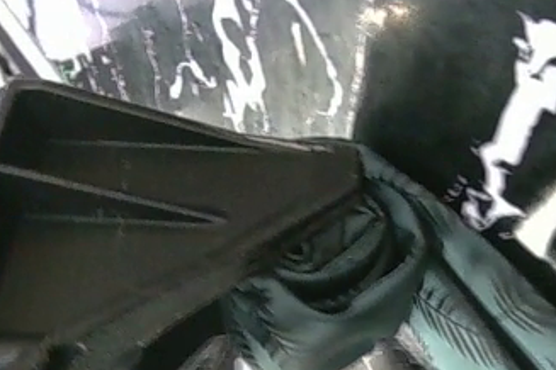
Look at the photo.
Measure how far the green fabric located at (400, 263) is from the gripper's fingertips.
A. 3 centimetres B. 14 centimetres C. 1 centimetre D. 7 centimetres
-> A
